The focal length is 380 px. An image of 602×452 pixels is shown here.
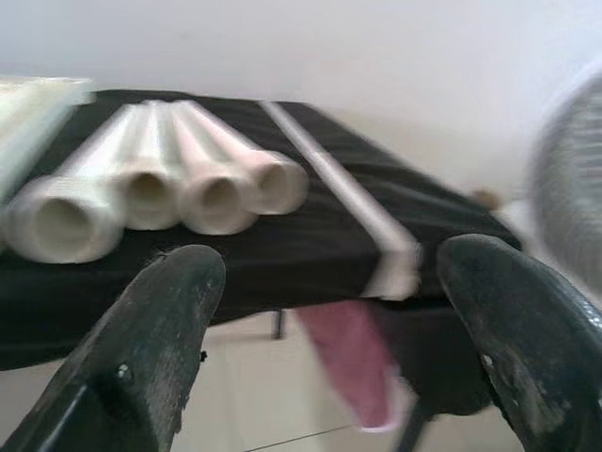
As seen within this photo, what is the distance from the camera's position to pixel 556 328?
62mm

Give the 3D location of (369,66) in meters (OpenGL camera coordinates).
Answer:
(0.159, 0.355, -0.878)

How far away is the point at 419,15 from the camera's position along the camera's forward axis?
2.773ft

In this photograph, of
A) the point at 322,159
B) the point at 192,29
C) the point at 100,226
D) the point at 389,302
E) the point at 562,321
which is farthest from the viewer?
the point at 192,29

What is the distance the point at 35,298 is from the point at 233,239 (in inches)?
5.32

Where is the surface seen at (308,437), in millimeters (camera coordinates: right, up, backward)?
(19, -522, -897)

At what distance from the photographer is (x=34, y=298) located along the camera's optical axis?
0.234 meters

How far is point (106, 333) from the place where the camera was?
0.197ft

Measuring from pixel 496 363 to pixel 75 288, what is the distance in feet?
0.822

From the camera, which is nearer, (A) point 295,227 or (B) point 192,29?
(A) point 295,227

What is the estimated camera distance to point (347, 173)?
17.91 inches

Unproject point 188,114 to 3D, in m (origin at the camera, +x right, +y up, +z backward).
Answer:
(-0.164, 0.153, -0.551)

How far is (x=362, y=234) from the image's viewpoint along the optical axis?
333 mm

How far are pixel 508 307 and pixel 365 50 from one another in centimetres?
89.0

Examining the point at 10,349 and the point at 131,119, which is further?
the point at 131,119

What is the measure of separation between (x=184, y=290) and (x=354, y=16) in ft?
2.914

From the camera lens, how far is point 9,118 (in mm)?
431

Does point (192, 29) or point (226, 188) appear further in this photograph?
point (192, 29)

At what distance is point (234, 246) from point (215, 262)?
20.4cm

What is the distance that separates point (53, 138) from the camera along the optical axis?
1.359 feet

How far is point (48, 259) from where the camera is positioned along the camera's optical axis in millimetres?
242

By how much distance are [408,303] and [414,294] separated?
12 millimetres

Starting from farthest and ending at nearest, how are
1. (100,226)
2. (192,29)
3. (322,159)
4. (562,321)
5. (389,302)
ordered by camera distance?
1. (192,29)
2. (322,159)
3. (389,302)
4. (100,226)
5. (562,321)
